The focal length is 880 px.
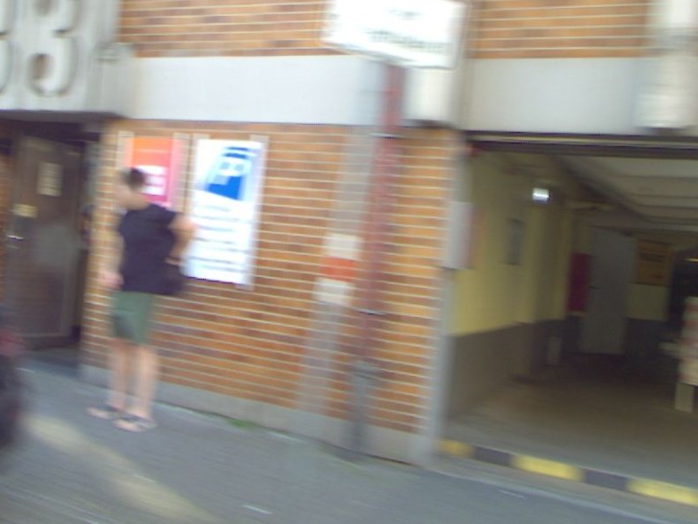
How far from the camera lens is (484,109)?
598 centimetres

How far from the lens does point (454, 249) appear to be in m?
6.04

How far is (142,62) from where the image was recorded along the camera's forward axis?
264 inches

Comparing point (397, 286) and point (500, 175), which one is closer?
point (397, 286)

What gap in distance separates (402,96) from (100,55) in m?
2.40

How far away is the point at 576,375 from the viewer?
39.6ft

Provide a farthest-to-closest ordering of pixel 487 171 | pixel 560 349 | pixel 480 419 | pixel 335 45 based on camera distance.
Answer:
pixel 560 349
pixel 487 171
pixel 480 419
pixel 335 45

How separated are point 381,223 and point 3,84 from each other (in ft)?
11.5

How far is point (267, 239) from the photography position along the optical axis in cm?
637

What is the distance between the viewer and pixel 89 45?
21.8ft

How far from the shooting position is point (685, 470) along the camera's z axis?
6.58 meters

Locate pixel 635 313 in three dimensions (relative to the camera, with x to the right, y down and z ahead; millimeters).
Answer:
(4744, 848, 16496)

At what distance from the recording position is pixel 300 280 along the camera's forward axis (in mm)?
6268

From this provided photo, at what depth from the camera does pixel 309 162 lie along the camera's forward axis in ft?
20.6

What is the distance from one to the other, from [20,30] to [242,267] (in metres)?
2.73

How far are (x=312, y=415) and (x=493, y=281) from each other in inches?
125

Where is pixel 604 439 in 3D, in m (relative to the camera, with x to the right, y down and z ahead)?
(1.90, 1.31, 7.35)

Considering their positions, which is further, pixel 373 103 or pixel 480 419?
pixel 480 419

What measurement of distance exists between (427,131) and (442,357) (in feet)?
4.83

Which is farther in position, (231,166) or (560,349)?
(560,349)

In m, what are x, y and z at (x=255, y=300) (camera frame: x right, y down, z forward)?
(-0.69, 0.27, 6.38)

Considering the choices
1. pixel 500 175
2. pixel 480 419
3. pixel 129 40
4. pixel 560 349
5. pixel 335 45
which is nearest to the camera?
pixel 335 45

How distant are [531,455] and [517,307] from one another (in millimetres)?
3948
